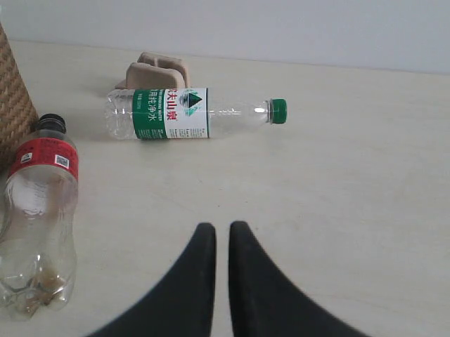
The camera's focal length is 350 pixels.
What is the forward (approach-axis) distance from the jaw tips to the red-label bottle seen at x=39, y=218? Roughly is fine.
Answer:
Estimated 19 centimeters.
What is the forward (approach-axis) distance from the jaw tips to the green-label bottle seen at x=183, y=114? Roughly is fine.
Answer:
Estimated 31 centimeters.
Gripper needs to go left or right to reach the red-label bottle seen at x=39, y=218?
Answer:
Left, judging by the image.
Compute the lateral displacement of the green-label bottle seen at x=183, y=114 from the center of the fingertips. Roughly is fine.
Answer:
Should be 4 centimeters to the left.
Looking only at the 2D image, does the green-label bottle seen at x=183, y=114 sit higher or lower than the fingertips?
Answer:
In the 2D image, the green-label bottle seen at x=183, y=114 appears higher than the fingertips.
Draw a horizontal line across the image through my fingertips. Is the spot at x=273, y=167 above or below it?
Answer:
In the image, the spot at x=273, y=167 is above the fingertips.
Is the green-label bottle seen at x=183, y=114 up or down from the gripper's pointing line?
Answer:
Shift down.
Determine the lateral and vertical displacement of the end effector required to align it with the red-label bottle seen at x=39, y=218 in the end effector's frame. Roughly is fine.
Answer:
You'd move 17 centimeters to the left and 10 centimeters down.
